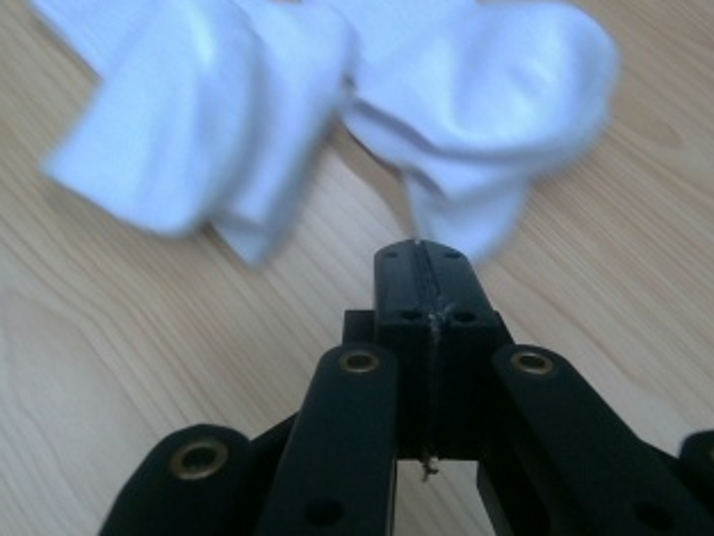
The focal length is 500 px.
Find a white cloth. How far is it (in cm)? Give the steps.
Position in the image: (487, 78)
Opposite edges: (345, 124), (603, 124)
Apparent span = 603 − 345 = 258 px
True span ≈ 8.5 cm
Distance = focal length × true span / apparent span = 500 × 8.5 / 258 = 16.5 cm
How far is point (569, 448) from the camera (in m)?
0.055
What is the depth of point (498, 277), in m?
0.166
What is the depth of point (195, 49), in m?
0.161
